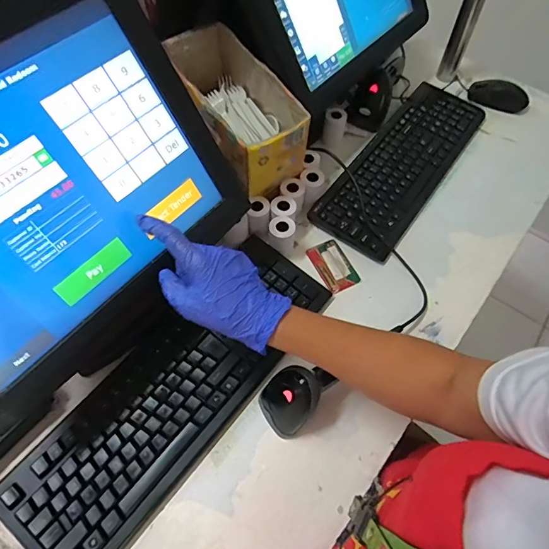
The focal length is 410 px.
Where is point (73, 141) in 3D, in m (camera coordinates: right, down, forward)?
(-0.188, -0.124, 0.381)

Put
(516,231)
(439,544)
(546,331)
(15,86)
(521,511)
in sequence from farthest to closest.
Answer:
(546,331) → (516,231) → (15,86) → (439,544) → (521,511)

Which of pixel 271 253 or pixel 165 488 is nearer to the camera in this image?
pixel 165 488

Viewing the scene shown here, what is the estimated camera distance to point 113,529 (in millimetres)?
436

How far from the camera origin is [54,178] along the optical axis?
0.376 m

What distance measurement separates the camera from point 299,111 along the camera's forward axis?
554 mm

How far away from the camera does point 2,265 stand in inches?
14.36

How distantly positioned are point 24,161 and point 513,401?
0.442m

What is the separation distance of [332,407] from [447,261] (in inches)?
11.32

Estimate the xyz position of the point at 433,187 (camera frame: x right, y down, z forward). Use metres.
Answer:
(0.270, -0.149, 0.694)

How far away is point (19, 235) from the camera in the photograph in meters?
0.368

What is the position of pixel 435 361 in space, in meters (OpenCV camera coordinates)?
(0.150, 0.082, 0.381)

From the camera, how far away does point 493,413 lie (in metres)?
0.313

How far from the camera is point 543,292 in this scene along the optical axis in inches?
64.62

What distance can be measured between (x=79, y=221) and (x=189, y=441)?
27.8 cm

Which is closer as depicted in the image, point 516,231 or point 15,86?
point 15,86

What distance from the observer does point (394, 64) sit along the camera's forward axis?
2.557ft

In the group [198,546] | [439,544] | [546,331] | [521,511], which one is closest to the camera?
[521,511]

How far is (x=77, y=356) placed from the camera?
0.516 meters

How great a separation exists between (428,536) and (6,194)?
0.415 m

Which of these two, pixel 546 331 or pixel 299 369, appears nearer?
pixel 299 369

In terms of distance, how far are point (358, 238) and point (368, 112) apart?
265 mm

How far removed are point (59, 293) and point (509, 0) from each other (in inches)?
42.54
